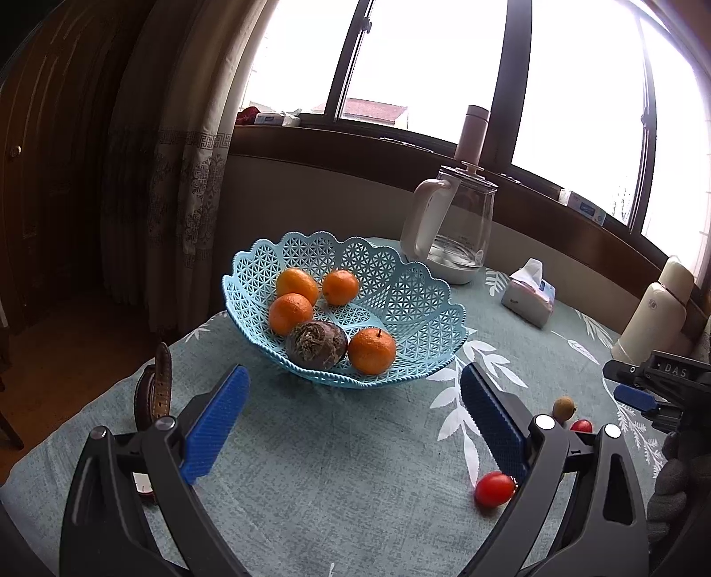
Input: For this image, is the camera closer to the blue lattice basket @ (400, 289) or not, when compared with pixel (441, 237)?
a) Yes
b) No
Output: a
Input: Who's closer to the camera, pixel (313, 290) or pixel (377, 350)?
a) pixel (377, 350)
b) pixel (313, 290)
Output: a
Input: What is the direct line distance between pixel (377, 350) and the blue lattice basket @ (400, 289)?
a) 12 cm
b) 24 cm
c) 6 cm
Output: a
